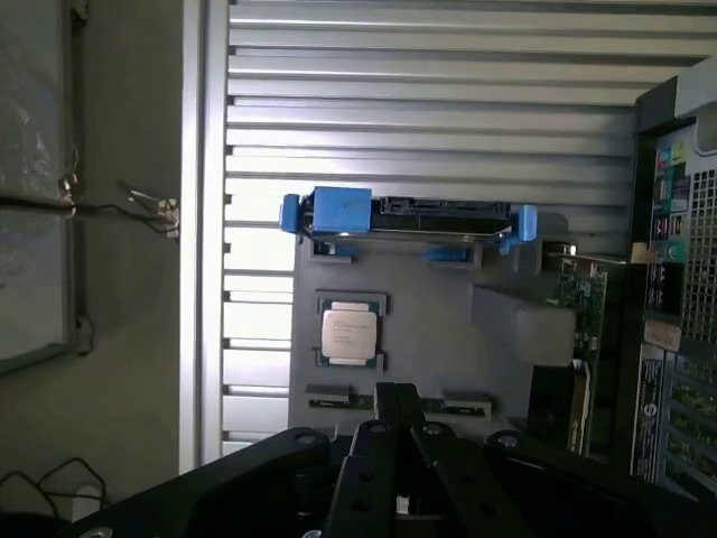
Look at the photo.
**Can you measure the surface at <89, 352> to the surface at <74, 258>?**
About 26.6 cm.

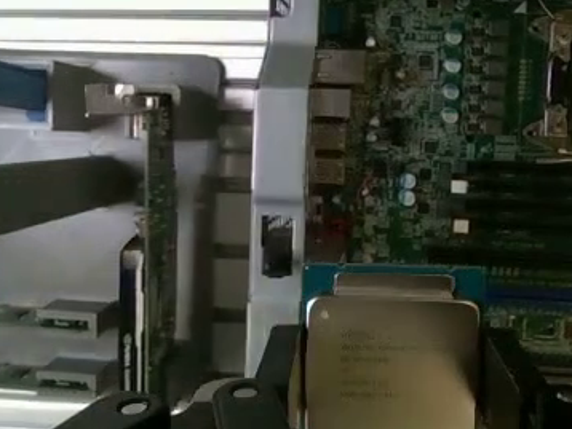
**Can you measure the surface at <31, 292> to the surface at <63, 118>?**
About 11.3 cm.

